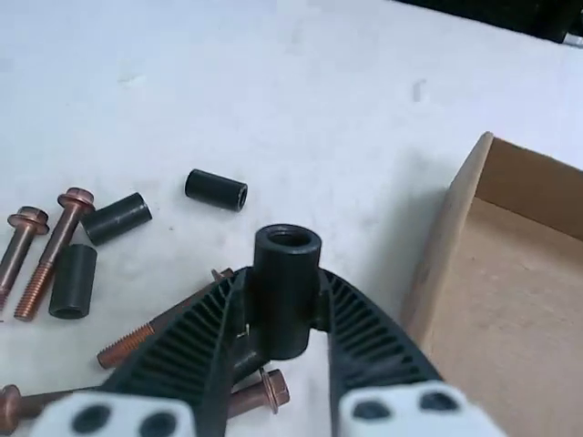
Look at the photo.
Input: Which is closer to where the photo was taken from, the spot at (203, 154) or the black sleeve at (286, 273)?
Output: The black sleeve at (286, 273).
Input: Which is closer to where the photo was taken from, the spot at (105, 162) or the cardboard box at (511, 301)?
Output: The cardboard box at (511, 301).
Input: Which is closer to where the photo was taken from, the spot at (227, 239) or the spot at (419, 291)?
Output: The spot at (419, 291).
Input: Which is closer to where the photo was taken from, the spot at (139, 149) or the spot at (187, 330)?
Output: The spot at (187, 330).
